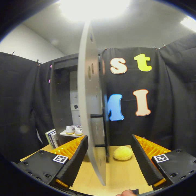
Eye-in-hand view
Estimate the camera's range to the spot at <157, 47>.
approx. 85.4cm
If I'm looking through this camera, how far away is the yellow ball at <123, 153>?
approx. 55.2cm
How far back from the lens is the spot at <169, 128>?
approx. 67.6cm
Which is closer to where the photo was taken from, the spot at <164, 99> or the spot at <146, 146>?
the spot at <146, 146>
How far off is the spot at <149, 111> from whoever took this picture?
approx. 83.1cm
what depth is the spot at <117, 130> at
approx. 90.0cm
